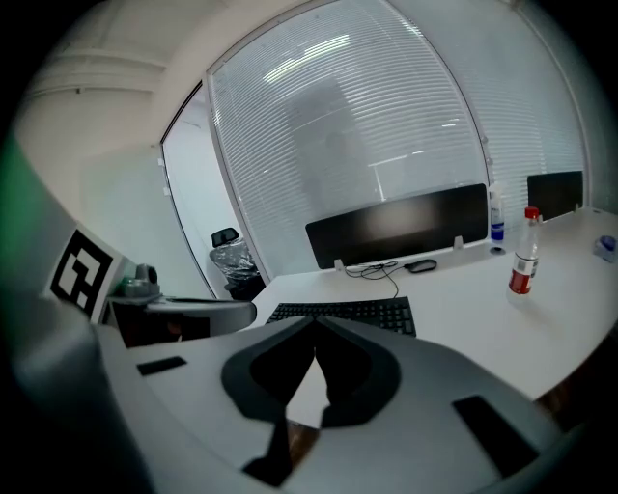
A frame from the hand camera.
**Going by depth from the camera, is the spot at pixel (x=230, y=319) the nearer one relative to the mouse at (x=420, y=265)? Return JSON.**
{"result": true}

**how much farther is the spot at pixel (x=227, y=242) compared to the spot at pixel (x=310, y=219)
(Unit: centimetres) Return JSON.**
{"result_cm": 95.2}

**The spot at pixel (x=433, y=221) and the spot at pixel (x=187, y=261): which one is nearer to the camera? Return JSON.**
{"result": "spot at pixel (x=433, y=221)"}

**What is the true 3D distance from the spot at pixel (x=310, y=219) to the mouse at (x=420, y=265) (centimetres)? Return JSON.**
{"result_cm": 50.9}

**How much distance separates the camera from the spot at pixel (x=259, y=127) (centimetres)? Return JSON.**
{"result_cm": 61.0}

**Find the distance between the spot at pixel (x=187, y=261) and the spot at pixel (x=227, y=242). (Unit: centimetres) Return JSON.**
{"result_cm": 54.3}

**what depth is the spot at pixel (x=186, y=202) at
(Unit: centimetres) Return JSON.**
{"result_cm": 140.6}

